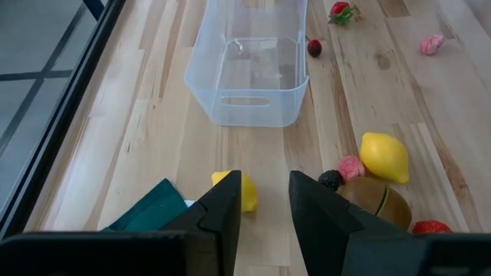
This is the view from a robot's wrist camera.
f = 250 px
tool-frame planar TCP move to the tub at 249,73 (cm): 1 to the left, 2 up
